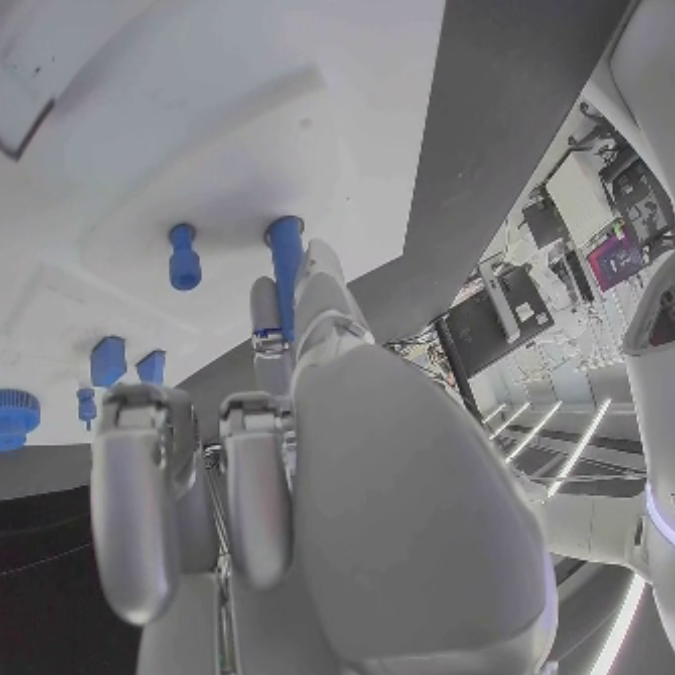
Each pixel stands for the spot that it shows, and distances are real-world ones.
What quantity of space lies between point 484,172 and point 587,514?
441mm

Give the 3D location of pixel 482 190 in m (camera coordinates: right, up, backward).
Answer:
(0.122, 0.105, -0.203)

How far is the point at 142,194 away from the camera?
8.5 centimetres

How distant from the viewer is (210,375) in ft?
0.938

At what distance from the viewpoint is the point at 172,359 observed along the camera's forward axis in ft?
0.661

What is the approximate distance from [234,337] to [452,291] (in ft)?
1.196

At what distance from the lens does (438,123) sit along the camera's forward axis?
12.5 centimetres

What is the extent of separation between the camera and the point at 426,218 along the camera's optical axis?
21.0cm

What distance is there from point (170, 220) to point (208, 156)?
0.030 metres

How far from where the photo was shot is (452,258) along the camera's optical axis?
0.317 metres

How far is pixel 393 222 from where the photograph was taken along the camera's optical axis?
0.193m

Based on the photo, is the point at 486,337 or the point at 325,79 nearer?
the point at 325,79

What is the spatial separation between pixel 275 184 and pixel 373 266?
0.141 meters

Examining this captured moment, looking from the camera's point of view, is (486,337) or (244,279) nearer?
(244,279)

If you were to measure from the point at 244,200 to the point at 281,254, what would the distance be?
0.091ft

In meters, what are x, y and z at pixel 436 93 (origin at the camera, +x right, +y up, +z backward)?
(0.044, 0.096, -0.107)

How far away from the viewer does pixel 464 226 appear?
9.85 inches

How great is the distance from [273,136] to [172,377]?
21.0cm

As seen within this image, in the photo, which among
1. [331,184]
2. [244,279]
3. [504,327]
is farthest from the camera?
[504,327]

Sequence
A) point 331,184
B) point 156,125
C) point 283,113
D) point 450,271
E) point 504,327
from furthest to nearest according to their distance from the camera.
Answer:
point 504,327
point 450,271
point 331,184
point 283,113
point 156,125

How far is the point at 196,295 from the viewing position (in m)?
0.152

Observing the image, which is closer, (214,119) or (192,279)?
(214,119)

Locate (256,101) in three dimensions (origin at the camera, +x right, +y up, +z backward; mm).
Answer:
(-29, 65, -81)
